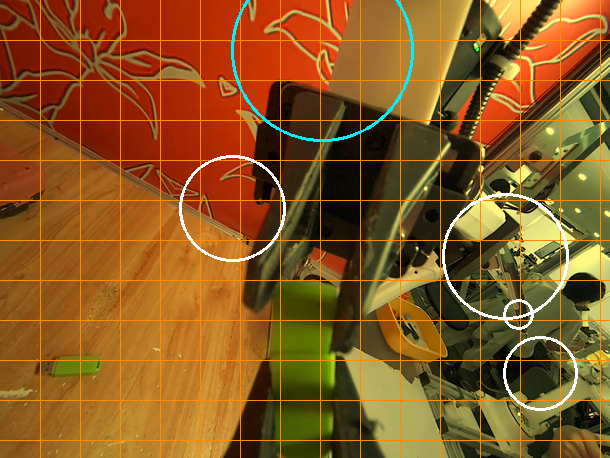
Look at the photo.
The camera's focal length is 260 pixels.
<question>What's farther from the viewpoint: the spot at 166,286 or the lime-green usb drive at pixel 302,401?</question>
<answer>the spot at 166,286</answer>
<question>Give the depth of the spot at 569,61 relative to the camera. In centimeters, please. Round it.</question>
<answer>54 cm</answer>
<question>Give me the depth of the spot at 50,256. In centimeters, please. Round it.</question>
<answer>38 cm</answer>
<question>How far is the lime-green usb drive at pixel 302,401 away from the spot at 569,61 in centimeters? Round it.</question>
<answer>81 cm</answer>
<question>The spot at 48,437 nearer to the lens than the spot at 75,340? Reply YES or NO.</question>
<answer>YES</answer>
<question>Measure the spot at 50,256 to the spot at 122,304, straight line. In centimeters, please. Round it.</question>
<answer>11 cm</answer>
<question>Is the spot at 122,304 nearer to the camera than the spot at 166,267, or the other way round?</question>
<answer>the spot at 122,304</answer>
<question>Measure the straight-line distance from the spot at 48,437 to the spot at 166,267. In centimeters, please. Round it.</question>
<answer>25 cm</answer>
